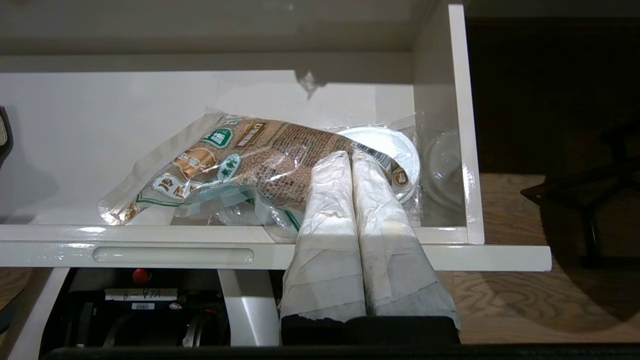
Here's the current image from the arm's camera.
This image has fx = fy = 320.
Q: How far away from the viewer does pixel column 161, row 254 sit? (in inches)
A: 9.6 in
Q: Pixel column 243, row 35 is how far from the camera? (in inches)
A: 17.8 in
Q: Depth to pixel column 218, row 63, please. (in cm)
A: 49.2 cm
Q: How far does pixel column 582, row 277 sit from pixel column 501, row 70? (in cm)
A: 59.0 cm
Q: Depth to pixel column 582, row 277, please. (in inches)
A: 32.2 in
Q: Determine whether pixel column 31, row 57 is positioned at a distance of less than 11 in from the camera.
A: no
